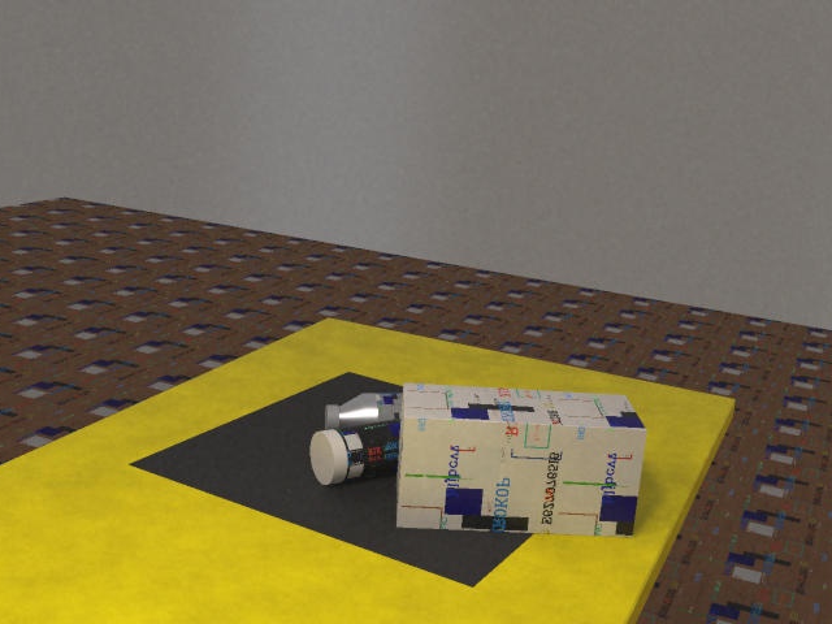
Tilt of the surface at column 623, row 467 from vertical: 0°
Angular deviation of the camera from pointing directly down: 74°
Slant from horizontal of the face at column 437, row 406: 0°
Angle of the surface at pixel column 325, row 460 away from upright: 0°
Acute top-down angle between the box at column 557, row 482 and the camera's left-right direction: 1°
